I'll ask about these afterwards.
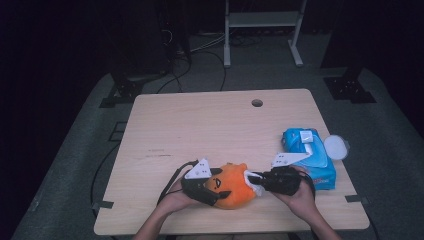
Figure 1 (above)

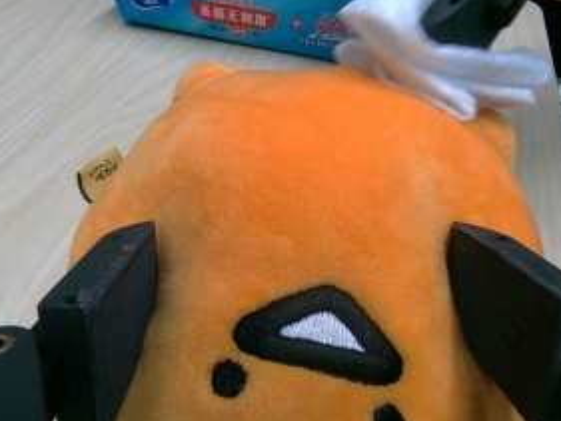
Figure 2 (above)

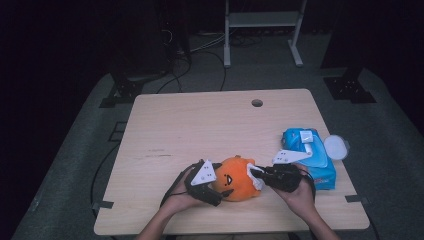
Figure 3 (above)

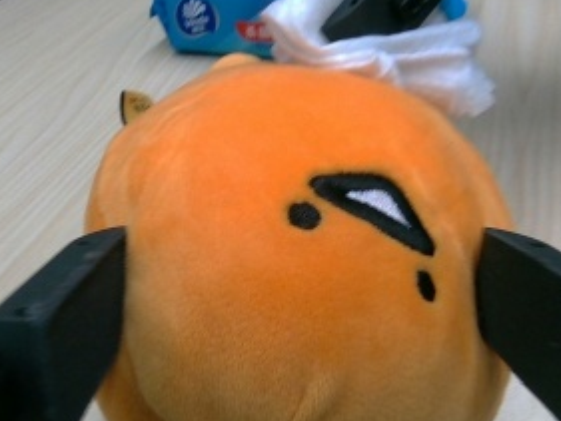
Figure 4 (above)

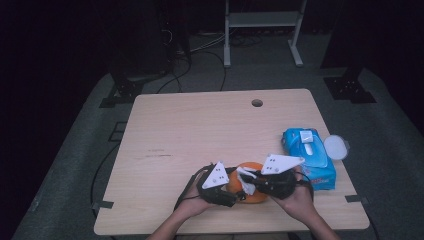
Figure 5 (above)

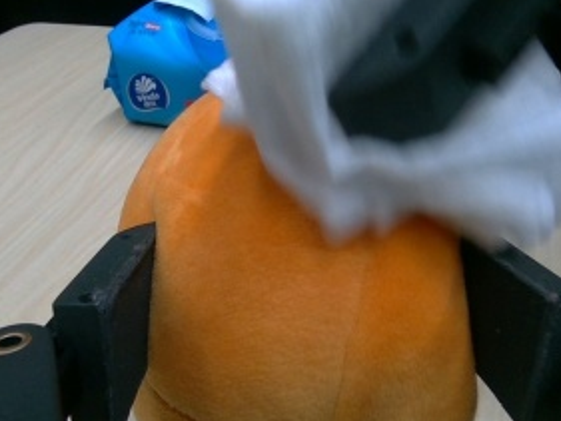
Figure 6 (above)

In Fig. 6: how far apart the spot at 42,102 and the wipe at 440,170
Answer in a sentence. It comes to 392 mm.
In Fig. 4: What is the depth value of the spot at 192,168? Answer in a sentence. The spot at 192,168 sits about 82 mm away.
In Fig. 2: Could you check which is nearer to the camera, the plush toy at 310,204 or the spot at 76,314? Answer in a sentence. The spot at 76,314 is closest.
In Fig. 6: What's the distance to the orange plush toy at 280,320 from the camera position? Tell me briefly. Around 70 mm.
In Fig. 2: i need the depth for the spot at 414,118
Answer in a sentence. The spot at 414,118 sits about 107 mm away.
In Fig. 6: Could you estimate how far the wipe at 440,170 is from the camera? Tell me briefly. 64 mm or so.
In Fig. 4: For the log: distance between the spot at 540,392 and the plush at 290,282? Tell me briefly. Estimated: 47 mm.
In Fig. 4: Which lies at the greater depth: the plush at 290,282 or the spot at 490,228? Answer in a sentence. The spot at 490,228 is the farther one.
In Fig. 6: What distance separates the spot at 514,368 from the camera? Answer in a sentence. The spot at 514,368 sits about 73 mm away.
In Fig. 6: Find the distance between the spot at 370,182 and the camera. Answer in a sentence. I'd say 65 mm.
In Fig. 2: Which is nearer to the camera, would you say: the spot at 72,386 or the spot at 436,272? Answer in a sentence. The spot at 72,386 is nearer the lens.
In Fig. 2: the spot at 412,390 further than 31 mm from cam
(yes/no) Yes
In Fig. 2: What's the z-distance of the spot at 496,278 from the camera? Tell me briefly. 77 mm, roughly.
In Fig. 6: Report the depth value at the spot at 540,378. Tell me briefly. About 68 mm from the camera.
